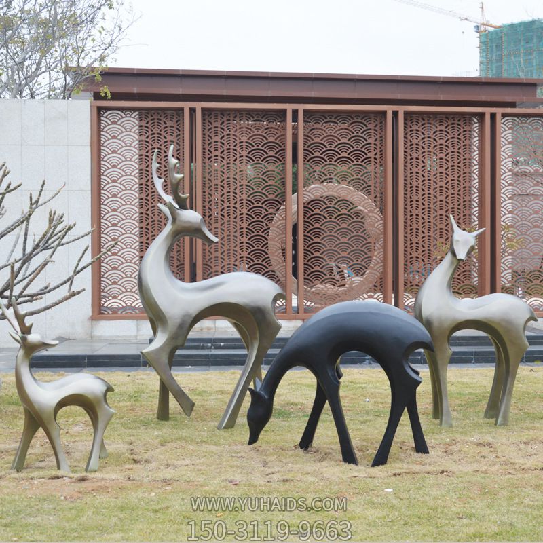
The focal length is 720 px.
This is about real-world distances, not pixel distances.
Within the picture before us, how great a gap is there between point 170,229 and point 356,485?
2719mm

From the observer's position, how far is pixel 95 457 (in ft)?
14.8

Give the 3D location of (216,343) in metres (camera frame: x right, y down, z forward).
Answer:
(-0.74, 0.97, 9.81)

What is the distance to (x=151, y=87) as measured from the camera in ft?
53.3

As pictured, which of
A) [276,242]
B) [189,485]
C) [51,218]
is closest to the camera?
[189,485]

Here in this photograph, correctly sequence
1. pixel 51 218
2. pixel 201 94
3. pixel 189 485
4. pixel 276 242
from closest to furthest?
1. pixel 189 485
2. pixel 51 218
3. pixel 276 242
4. pixel 201 94

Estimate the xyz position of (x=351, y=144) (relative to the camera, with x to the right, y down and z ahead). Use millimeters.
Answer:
(1224, -1944, 11109)

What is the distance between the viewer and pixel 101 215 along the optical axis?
1080cm

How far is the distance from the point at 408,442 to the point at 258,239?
613 cm

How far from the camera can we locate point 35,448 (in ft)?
16.8

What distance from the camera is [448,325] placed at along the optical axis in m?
5.64

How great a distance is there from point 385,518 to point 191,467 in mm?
1420

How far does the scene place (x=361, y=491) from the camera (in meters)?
4.07

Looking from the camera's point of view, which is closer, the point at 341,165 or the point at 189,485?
the point at 189,485

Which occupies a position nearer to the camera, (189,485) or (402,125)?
(189,485)

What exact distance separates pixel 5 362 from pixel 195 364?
95.8 inches

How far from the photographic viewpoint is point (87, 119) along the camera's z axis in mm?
10750

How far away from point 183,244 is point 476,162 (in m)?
4.70

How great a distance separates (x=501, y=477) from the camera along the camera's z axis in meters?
4.36

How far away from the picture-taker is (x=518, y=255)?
441 inches

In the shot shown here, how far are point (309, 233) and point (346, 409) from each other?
5011 millimetres

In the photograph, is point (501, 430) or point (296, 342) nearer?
point (296, 342)

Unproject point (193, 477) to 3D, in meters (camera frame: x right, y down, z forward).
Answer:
(-0.47, 1.24, 4.34)
